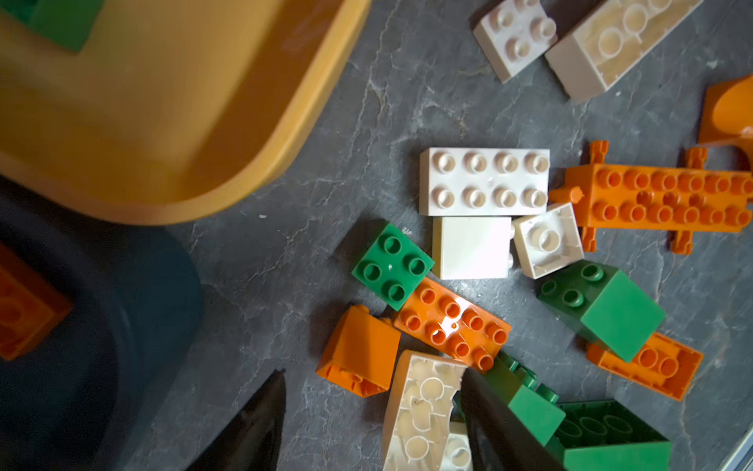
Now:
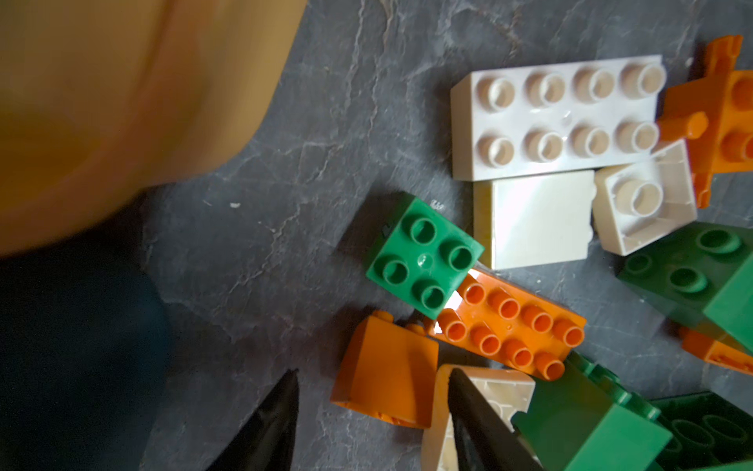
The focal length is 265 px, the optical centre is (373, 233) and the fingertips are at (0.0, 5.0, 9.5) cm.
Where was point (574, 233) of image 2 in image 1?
[498, 259]
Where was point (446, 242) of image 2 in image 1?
[408, 255]
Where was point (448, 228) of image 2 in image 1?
[410, 245]
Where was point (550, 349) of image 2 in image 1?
[484, 346]
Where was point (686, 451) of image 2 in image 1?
[584, 437]
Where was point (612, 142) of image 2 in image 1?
[519, 200]
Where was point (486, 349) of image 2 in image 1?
[436, 340]
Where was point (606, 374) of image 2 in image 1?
[524, 368]
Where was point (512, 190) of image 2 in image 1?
[454, 224]
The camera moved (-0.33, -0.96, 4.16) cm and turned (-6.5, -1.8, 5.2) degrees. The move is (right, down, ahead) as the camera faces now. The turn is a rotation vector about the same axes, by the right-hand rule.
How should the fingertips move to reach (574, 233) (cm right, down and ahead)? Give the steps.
Same point in image 1: (498, 259)
Lens distortion: small
With the camera's turn undone = (498, 259) rotated by (6.5, 1.8, -5.2) degrees = (509, 217)
Shift in x = 509 − 574 = -65 px
Pixels from centre = 509 − 373 = 136 px
Depth = (focal length × move right − pixels from centre × move ahead) / shift = (265 × (-0.33) − 136 × 4.16) / (-65) = (-87.45 − 565.76) / (-65) = -653.21 / (-65) = 10.0 cm
Right of the camera = (x − centre x) × depth / focal length = (574 − 373) × 10.0 / 265 = 7.6 cm
Down from the camera = (y − centre y) × depth / focal length = (233 − 233) × 10.0 / 265 = 0.0 cm
From the fingertips = (right, down, depth) − fingertips = (7.6, 0.0, 10.0) − (0.0, 5.0, 9.5) = (7.6, -5.0, 0.5) cm
Would closing now pinch that exact spot? no
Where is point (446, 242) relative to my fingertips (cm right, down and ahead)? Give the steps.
Same point in image 1: (408, 255)
Lens distortion: small
With the camera's turn undone = (408, 255) rotated by (6.5, 1.8, -5.2) degrees = (417, 221)
Shift in x = 417 − 446 = -29 px
Pixels from centre = 417 − 373 = 44 px
Depth = (focal length × move right − pixels from centre × move ahead) / shift = (265 × (-0.33) − 44 × 4.16) / (-29) = (-87.45 − 183.04) / (-29) = -270.49 / (-29) = 9.3 cm
Right of the camera = (x − centre x) × depth / focal length = (446 − 373) × 9.3 / 265 = 2.6 cm
Down from the camera = (y − centre y) × depth / focal length = (242 − 233) × 9.3 / 265 = 0.3 cm
From the fingertips = (right, down, depth) − fingertips = (2.6, 0.3, 9.3) − (0.0, 5.0, 9.5) = (2.6, -4.7, -0.2) cm
Would closing now pinch that exact spot? no
